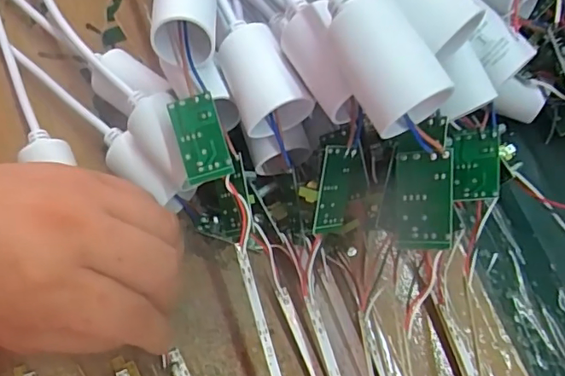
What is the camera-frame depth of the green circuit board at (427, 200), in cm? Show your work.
Edges: (424, 152), (423, 249)
Physical size across the line of sight ≈ 3.8 cm
Size in the image = √((424 − 423)² + (249 − 152)²) = 97 px
Focal length ≈ 500 px
Distance from the camera = focal length × physical size / size in the image = 500 × 3.8 / 97 = 19.6 cm
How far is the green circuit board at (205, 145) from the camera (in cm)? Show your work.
Edges: (188, 97), (212, 180)
Physical size across the line of sight ≈ 3.9 cm
Size in the image = √((212 − 188)² + (180 − 97)²) = 86 px
Distance from the camera = focal length × physical size / size in the image = 500 × 3.9 / 86 = 22.7 cm
